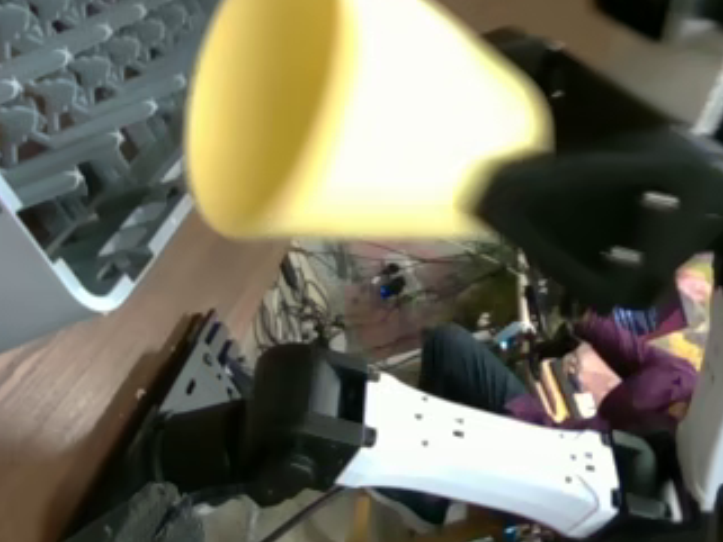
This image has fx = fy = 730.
depth check: the spot at (95, 414) vs the cup near (352, 91), which is farther
1. the spot at (95, 414) 2. the cup near (352, 91)
Answer: 1.
How far does the camera sit from the spot at (52, 264)?
1. 52.8 centimetres 2. 35.7 centimetres 3. 24.2 centimetres 4. 16.3 centimetres
Answer: 2.
Can you tell how far the spot at (93, 70) is from the camera?
1. 47.8 centimetres 2. 27.3 centimetres
Answer: 1.
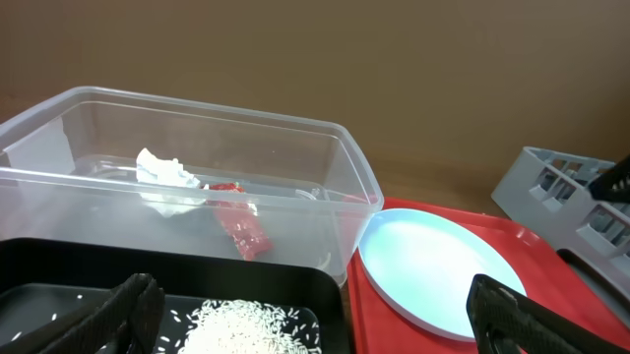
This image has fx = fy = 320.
depth check: the spot at (453, 14) vs the black tray near (59, 261), which is farther
1. the spot at (453, 14) 2. the black tray near (59, 261)
Answer: 1.
How far does the camera sit from the spot at (452, 70)?
1. 198.1 centimetres 2. 368.3 centimetres 3. 57.3 centimetres 4. 106.6 centimetres
Answer: 3.
Can you tell how far the spot at (385, 42) is from the camera?
1. 26.6 centimetres 2. 54.1 centimetres
Answer: 2.
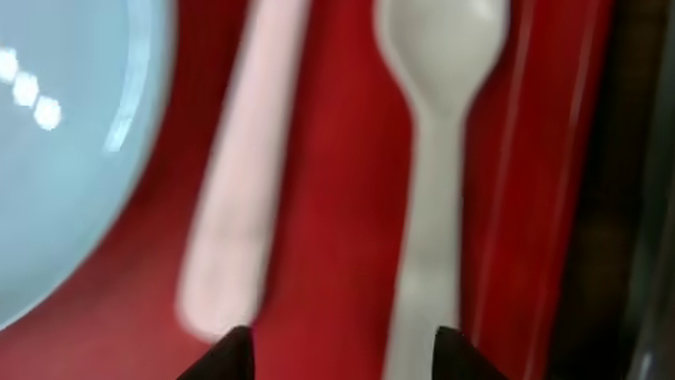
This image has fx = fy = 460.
How far does the camera sit from the white plastic spoon near (441, 52)?
1. 6.0 centimetres 2. 12.2 centimetres
Answer: 2.
Can you tell how far the spot at (66, 377) is from the camera?
1. 29.9 centimetres 2. 14.4 centimetres 3. 20.8 centimetres
Answer: 2.
